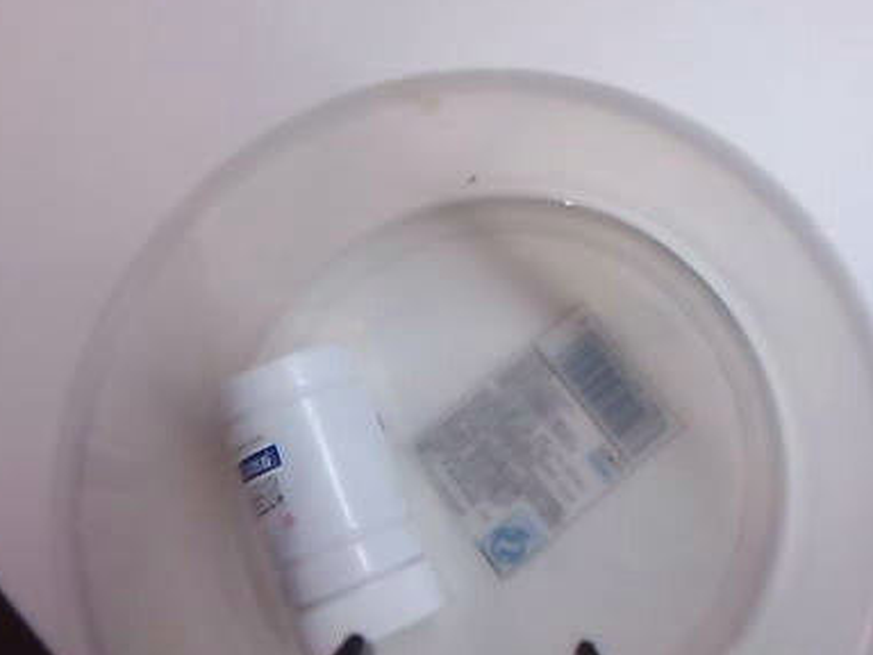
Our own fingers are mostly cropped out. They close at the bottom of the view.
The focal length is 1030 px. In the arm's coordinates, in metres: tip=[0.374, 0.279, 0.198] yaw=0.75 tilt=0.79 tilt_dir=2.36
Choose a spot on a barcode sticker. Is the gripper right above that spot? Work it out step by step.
Barcode sticker: pixel (535, 446)
Where the gripper would land: (550, 549)
Offset right in the image ≈ -0.004 m
Offset up in the image ≈ 0.025 m
Image right, in the arm's axes = (cos(yaw), sin(yaw)) = (cos(0.75), sin(0.75)) = (0.732, 0.682)
Image up, in the arm's axes = (-sin(yaw), cos(yaw)) = (-0.682, 0.732)
Move = offset right × image right + offset up × image up = -0.004 × (0.732, 0.682) + 0.025 × (-0.682, 0.732) = (-0.020, 0.016) m
Target = tip + move = (0.374, 0.279) + (-0.020, 0.016) = (0.354, 0.295) m
Length of the move = √((-0.020)² + 0.016²) = 0.026 m
Lined up (within 0.02 m)? 0.026 ≥ 0.02, so no
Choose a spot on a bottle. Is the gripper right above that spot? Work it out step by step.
Bottle: pixel (308, 442)
Where the gripper would land: (550, 549)
Offset right in the image ≈ -0.052 m
Offset up in the image ≈ 0.023 m
Image right, in the arm's axes = (cos(yaw), sin(yaw)) = (cos(0.75), sin(0.75)) = (0.732, 0.682)
Image up, in the arm's axes = (-sin(yaw), cos(yaw)) = (-0.682, 0.732)
Move = offset right × image right + offset up × image up = -0.052 × (0.732, 0.682) + 0.023 × (-0.682, 0.732) = (-0.054, -0.019) m
Target = tip + move = (0.374, 0.279) + (-0.054, -0.019) = (0.320, 0.260) m
Length of the move = √((-0.054)² + (-0.019)²) = 0.057 m
Lined up (within 0.02 m)? 0.057 ≥ 0.02, so no
